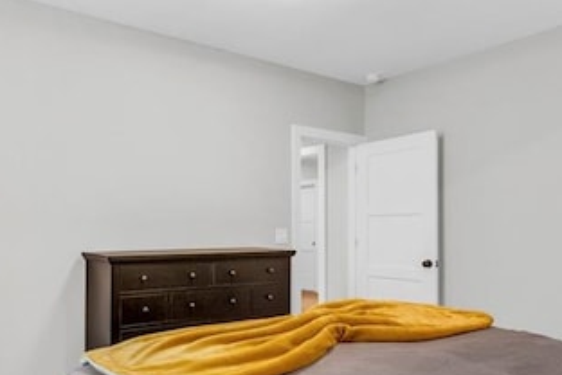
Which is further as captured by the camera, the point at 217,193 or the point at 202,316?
the point at 217,193

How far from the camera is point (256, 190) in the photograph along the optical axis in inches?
157

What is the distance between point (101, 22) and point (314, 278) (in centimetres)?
603

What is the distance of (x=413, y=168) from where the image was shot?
4.42 m

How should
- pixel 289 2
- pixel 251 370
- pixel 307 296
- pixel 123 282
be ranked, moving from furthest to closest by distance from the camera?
pixel 307 296, pixel 289 2, pixel 123 282, pixel 251 370

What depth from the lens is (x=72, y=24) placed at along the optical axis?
299 centimetres

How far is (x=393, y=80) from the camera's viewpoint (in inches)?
190

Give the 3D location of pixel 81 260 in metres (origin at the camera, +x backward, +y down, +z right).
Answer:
(-2.89, 0.47, -1.30)

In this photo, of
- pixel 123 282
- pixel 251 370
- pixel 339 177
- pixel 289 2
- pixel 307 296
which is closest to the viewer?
pixel 251 370

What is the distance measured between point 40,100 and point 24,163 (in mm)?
409

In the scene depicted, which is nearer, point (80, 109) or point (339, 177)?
point (80, 109)

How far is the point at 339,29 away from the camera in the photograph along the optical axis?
3616 mm

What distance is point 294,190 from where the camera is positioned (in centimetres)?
426

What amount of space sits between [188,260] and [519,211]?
2530 millimetres

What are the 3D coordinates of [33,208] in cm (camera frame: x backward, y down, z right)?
(-271, 12, -152)

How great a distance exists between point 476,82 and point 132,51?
271cm

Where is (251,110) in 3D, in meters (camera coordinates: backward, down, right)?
(-4.03, -0.61, -0.28)

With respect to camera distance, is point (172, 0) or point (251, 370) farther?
point (172, 0)

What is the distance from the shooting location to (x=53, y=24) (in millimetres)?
2896

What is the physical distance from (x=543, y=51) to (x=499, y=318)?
1.96 m

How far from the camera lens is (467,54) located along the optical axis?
4301mm

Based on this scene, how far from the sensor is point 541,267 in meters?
3.78

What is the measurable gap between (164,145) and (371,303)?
189cm
